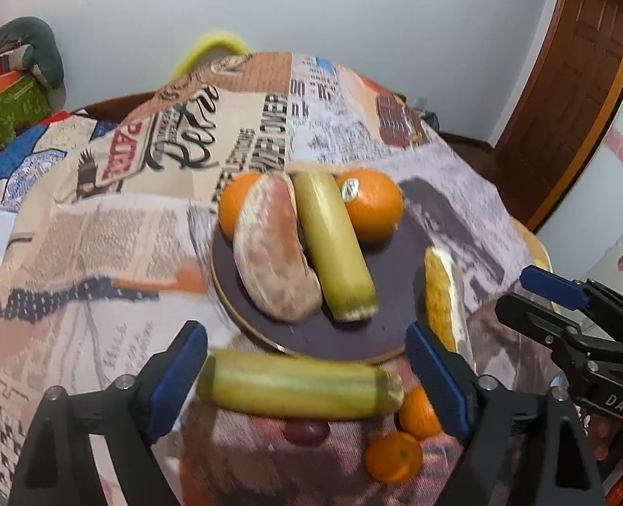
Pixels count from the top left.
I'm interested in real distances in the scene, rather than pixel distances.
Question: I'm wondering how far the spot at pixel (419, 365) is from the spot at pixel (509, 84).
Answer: about 245 cm

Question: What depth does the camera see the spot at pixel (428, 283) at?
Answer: about 20 cm

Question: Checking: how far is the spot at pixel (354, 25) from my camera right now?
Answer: about 110 cm

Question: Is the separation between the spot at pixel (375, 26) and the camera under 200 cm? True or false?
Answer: true

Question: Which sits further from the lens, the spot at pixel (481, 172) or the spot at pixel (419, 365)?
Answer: the spot at pixel (481, 172)

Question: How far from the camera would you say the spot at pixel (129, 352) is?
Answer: about 15 cm

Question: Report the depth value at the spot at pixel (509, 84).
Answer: about 148 cm

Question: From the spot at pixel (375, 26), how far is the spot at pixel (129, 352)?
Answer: about 166 cm

